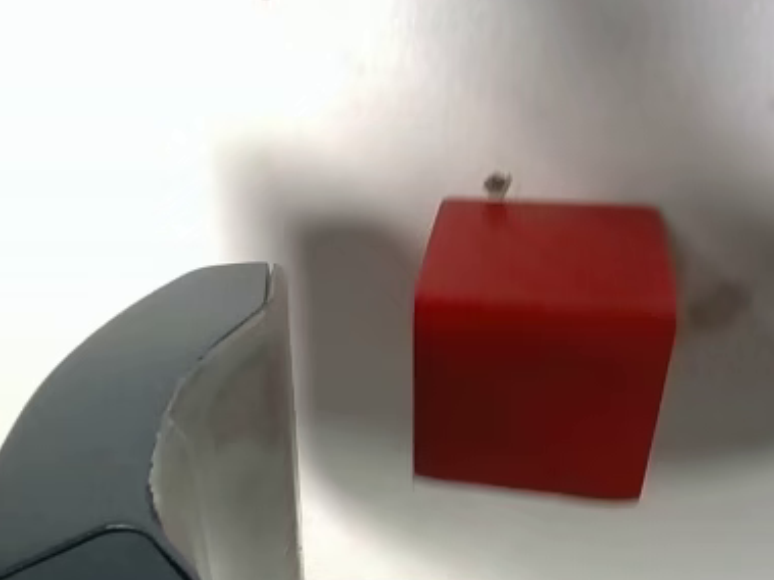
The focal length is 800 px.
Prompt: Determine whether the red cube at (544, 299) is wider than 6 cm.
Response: nope

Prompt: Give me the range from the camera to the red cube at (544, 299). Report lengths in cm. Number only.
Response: 12.7

